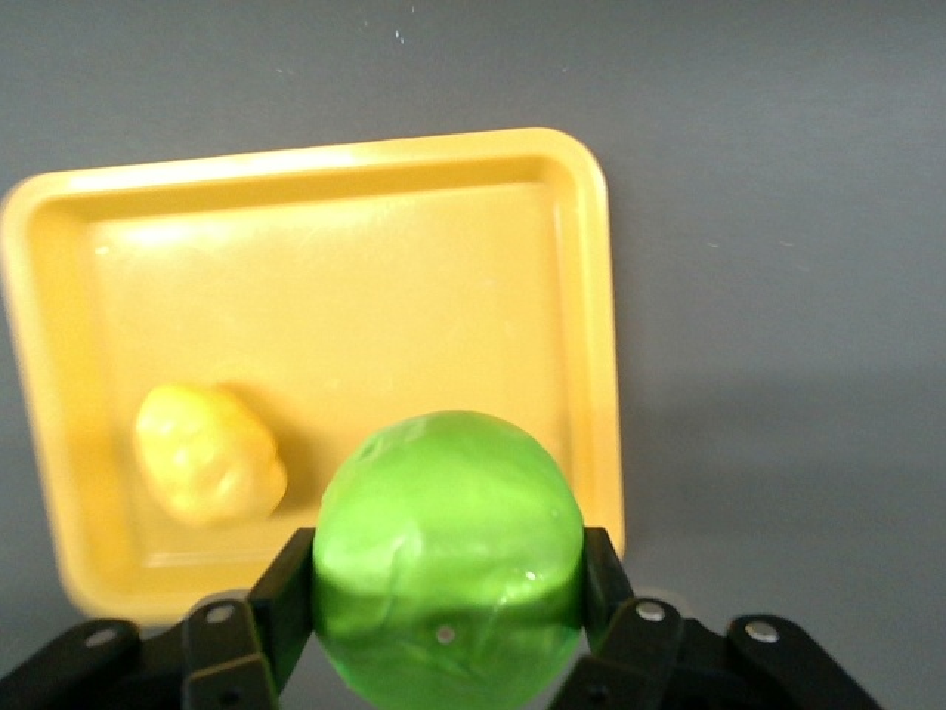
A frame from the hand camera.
Operator: How far is the tray near (370, 296) away from the apple near (445, 555)? Answer in a sentence.
Robot: Taking depth into account, the tray and the apple are 9.0 in apart.
Operator: Check whether the width of the potato is under 5 in.
Robot: yes
Operator: between the potato and the apple which is further from camera
Answer in a sentence.
Robot: Depth comparison of the potato and the apple: the farther is the potato.
